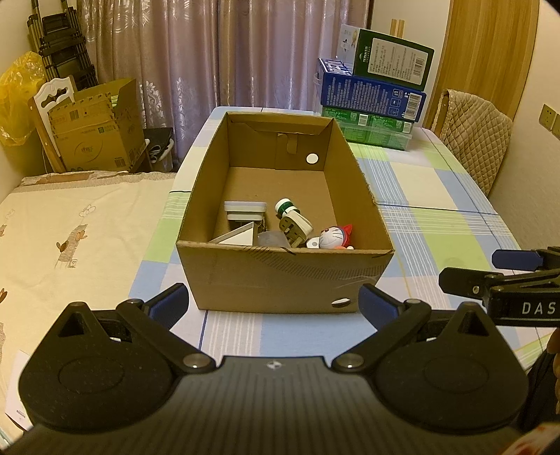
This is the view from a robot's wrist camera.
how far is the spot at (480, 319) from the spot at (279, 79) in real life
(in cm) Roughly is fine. 168 cm
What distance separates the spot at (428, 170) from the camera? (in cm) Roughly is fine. 61 cm
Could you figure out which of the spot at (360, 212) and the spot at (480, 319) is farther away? the spot at (360, 212)
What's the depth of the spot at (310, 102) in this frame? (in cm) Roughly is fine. 154 cm
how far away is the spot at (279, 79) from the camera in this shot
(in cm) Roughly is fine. 147 cm
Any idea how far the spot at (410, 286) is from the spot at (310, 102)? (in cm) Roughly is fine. 147 cm
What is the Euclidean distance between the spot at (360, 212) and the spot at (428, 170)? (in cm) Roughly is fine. 43 cm
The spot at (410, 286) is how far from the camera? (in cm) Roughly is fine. 36 cm
